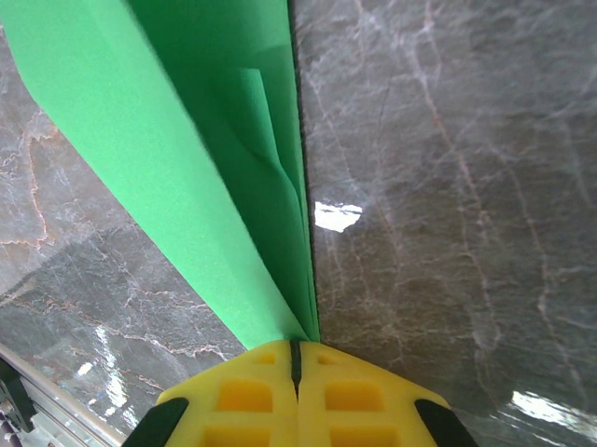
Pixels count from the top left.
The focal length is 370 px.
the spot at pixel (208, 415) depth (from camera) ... 5.8 cm
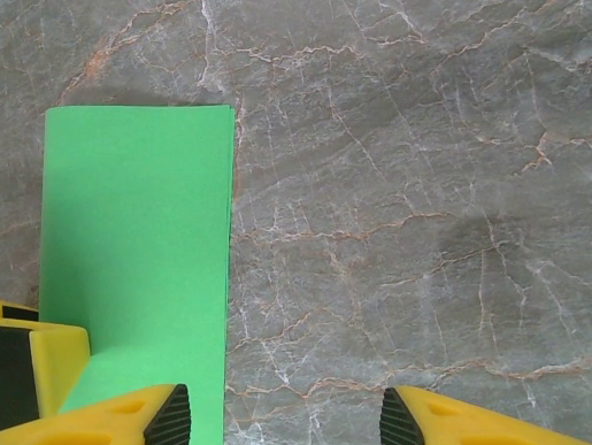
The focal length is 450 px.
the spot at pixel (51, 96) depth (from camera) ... 22.2 cm
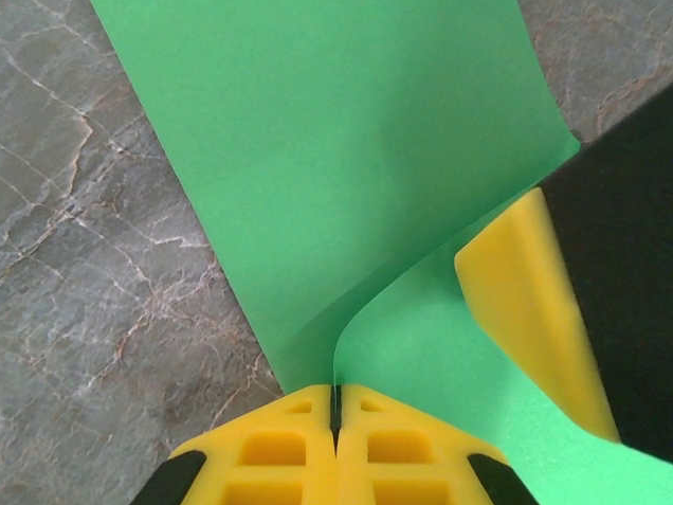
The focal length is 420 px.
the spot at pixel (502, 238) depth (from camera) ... 6.2 cm
